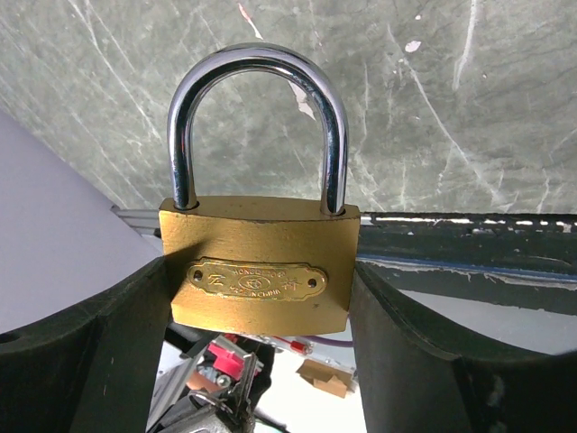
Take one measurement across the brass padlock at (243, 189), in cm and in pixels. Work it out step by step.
True size ≈ 5.5 cm
Endpoints: (173, 189), (343, 189)
Size in pixels = 343 - 173 = 170 px
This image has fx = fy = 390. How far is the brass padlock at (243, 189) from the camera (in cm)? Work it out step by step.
Distance from the camera = focal length × true size / size in pixels = 390 × 5.5 / 170 = 12.6 cm
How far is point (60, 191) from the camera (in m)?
0.64
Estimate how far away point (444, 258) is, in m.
0.34
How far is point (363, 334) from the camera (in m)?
0.11
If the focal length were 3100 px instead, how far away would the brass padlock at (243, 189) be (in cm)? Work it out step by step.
Distance from the camera = focal length × true size / size in pixels = 3100 × 5.5 / 170 = 100.3 cm
